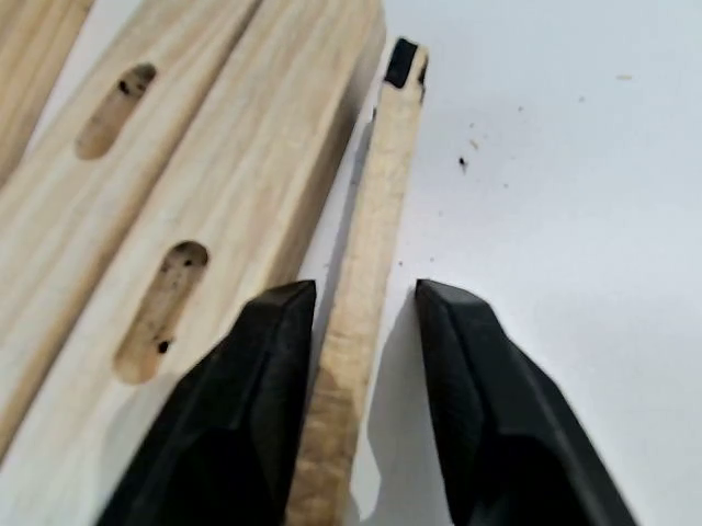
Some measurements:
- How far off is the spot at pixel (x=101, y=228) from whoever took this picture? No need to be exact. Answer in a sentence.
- The camera is 10 cm from the spot at pixel (x=101, y=228).
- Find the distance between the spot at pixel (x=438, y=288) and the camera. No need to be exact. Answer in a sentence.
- It's about 9 cm away.
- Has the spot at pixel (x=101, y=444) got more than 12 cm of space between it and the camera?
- no
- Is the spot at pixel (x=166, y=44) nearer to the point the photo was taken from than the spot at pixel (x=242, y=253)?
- no
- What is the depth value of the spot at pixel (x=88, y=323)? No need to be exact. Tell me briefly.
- Roughly 9 cm from the viewpoint.
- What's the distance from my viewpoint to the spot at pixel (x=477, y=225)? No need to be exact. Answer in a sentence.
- It's about 10 cm away.
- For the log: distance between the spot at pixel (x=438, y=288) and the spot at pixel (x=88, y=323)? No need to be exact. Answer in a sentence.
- They're about 9 cm apart.
